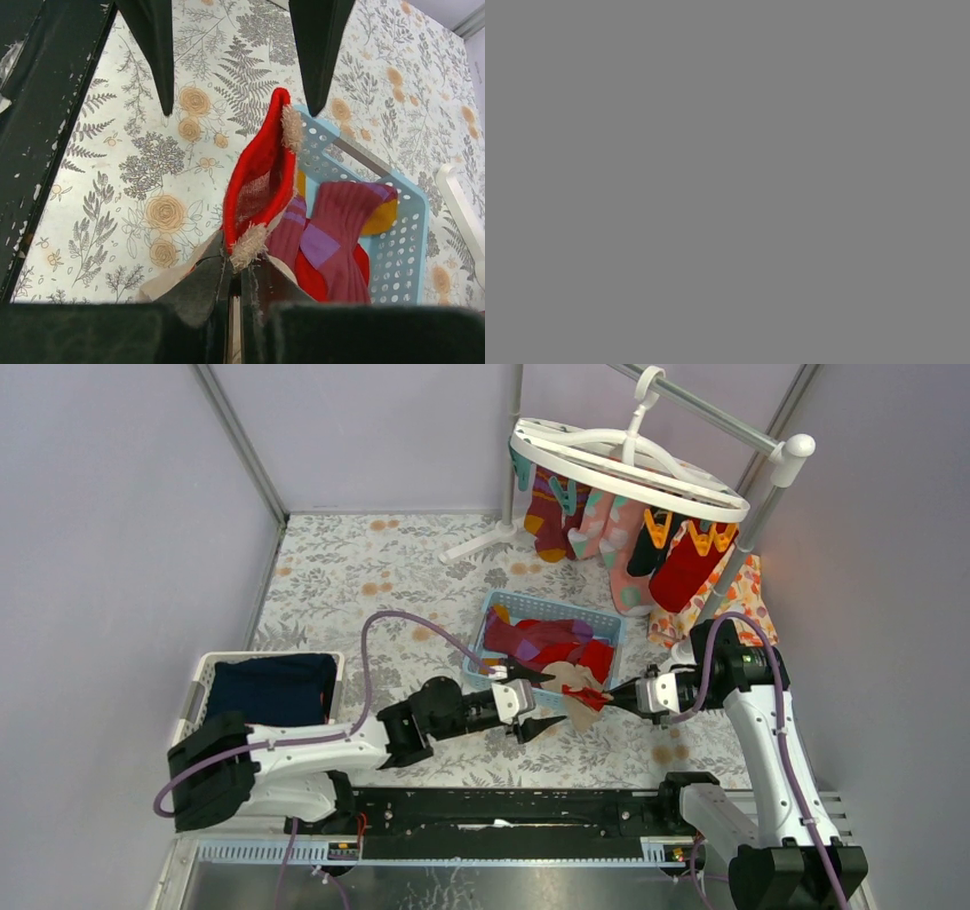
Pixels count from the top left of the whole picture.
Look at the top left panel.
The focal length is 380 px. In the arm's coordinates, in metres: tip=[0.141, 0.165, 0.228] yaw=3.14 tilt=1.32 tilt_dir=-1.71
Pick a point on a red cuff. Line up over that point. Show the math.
Red cuff: at (261, 175)
Where the gripper would land: (236, 238)
Offset right in the image ≈ -0.002 m
Offset up in the image ≈ 0.016 m
Image right, in the arm's axes = (cos(yaw), sin(yaw)) = (cos(3.14), sin(3.14)) = (-1.000, 0.002)
Image up, in the arm's axes = (-sin(yaw), cos(yaw)) = (-0.002, -1.000)
Move = offset right × image right + offset up × image up = -0.002 × (-1.000, 0.002) + 0.016 × (-0.002, -1.000) = (0.002, -0.016) m
Goal = tip + move = (0.141, 0.165) + (0.002, -0.016) = (0.143, 0.149) m
Distance to move = √(0.002² + (-0.016)²) = 0.016 m
Lined up before moving (within 0.02 m)? 0.016 < 0.02, so yes
